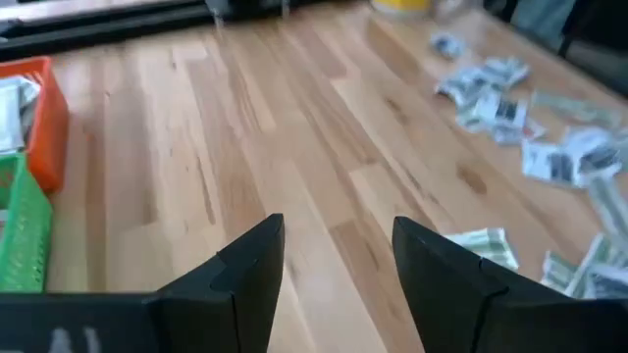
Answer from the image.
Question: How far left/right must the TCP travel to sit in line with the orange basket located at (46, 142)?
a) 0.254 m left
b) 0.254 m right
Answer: a

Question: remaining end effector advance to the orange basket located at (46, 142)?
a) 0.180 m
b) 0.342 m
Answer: a

